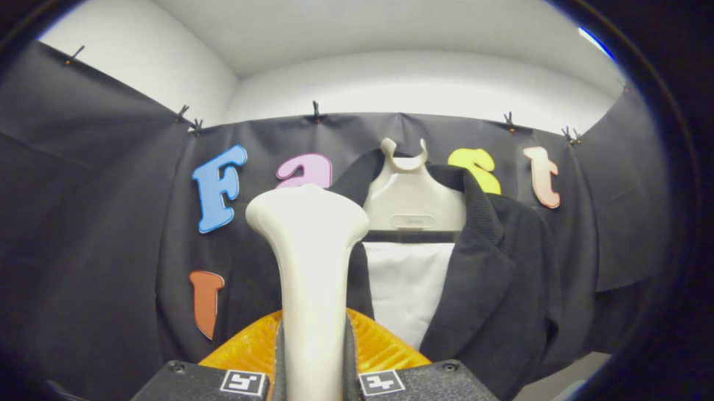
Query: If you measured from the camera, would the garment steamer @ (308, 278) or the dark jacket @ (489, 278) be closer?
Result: The closer one is the garment steamer.
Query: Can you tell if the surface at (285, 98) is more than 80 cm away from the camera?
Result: Yep.
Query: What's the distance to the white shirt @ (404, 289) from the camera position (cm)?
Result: 18.6 cm, roughly.
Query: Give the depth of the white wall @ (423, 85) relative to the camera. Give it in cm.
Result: Somewhere near 99.4 cm.
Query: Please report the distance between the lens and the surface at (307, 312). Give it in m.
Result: Roughly 0.098 m from the viewpoint.
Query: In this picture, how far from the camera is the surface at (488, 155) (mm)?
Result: Around 707 mm.
